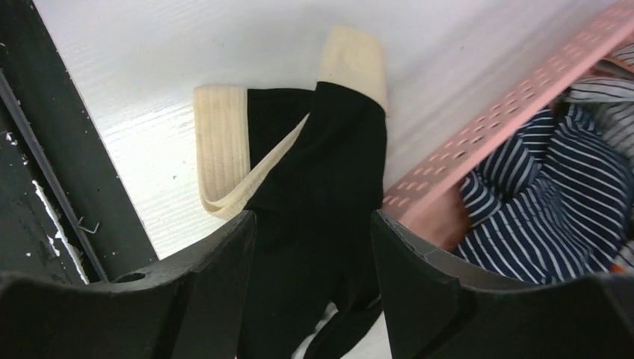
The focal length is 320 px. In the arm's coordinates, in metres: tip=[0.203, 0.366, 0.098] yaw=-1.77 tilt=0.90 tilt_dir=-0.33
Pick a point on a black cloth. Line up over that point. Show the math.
Black cloth: pixel (318, 196)
Where the gripper would land: (299, 208)
Offset right in the picture ≈ 0.011 m
Offset up in the picture ≈ 0.007 m
Picture right, in the arm's axes = (cos(yaw), sin(yaw)) = (cos(-1.77), sin(-1.77)) = (-0.198, -0.980)
Picture up, in the arm's axes = (-sin(yaw), cos(yaw)) = (0.980, -0.198)
Move = offset right · picture right + offset up · picture up = 0.011 · (-0.198, -0.980) + 0.007 · (0.980, -0.198) = (0.005, -0.012) m
Target = tip + move = (0.203, 0.366) + (0.005, -0.012) = (0.208, 0.354) m
Length of the move = √(0.005² + (-0.012)²) = 0.013 m
Already lined up (within 0.02 m)? 0.013 < 0.02, so yes
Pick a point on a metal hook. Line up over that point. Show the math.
Metal hook: pixel (91, 231)
Where the gripper would land: (299, 208)
Offset right in the picture ≈ -0.139 m
Offset up in the picture ≈ -0.019 m
Picture right, in the arm's axes = (cos(yaw), sin(yaw)) = (cos(-1.77), sin(-1.77)) = (-0.198, -0.980)
Picture up, in the arm's axes = (-sin(yaw), cos(yaw)) = (0.980, -0.198)
Move = offset right · picture right + offset up · picture up = -0.139 · (-0.198, -0.980) + (-0.019) · (0.980, -0.198) = (0.009, 0.140) m
Target = tip + move = (0.203, 0.366) + (0.009, 0.140) = (0.212, 0.506) m
Length of the move = √(0.009² + 0.140²) = 0.140 m
Already lined up (within 0.02 m)? 0.140 ≥ 0.02, so no
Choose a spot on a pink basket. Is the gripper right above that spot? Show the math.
Pink basket: pixel (423, 191)
Where the gripper would land: (299, 208)
Offset right in the picture ≈ 0.063 m
Offset up in the picture ≈ 0.012 m
Picture right, in the arm's axes = (cos(yaw), sin(yaw)) = (cos(-1.77), sin(-1.77)) = (-0.198, -0.980)
Picture up, in the arm's axes = (-sin(yaw), cos(yaw)) = (0.980, -0.198)
Move = offset right · picture right + offset up · picture up = 0.063 · (-0.198, -0.980) + 0.012 · (0.980, -0.198) = (-0.001, -0.064) m
Target = tip + move = (0.203, 0.366) + (-0.001, -0.064) = (0.202, 0.302) m
Length of the move = √((-0.001)² + (-0.064)²) = 0.064 m
Lined up (within 0.02 m)? 0.064 ≥ 0.02, so no
